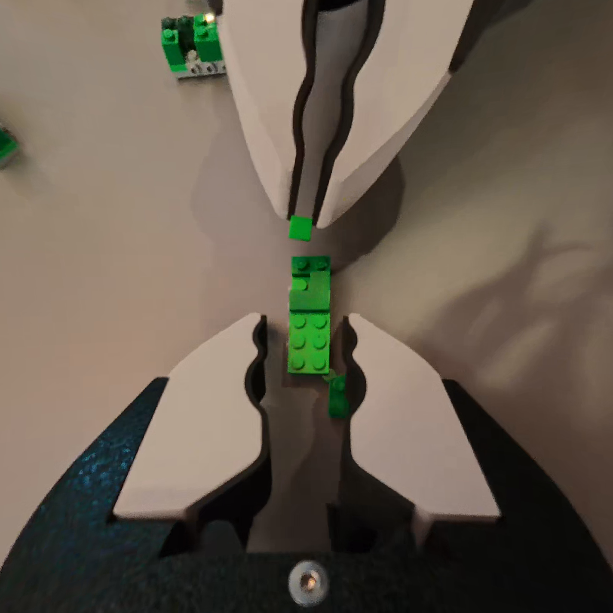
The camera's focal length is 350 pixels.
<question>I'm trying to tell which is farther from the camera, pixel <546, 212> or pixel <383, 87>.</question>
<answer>pixel <546, 212></answer>
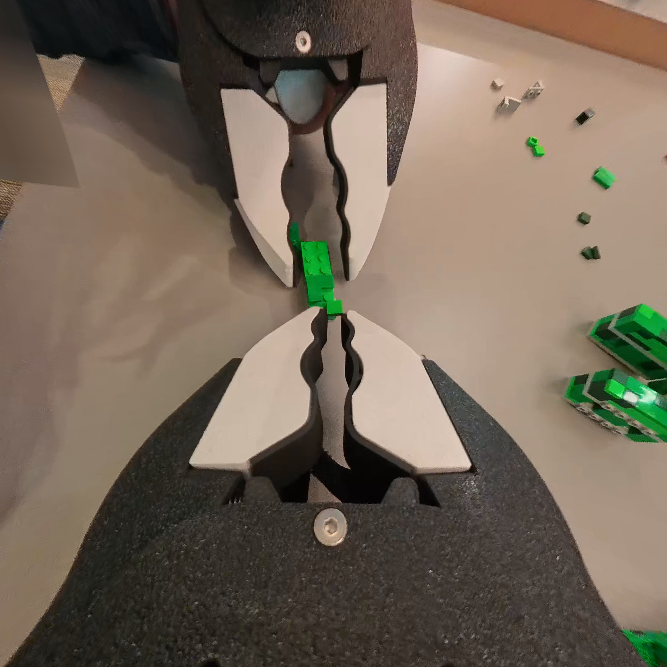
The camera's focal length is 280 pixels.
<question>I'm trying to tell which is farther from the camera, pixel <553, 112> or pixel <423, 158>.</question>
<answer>pixel <553, 112></answer>
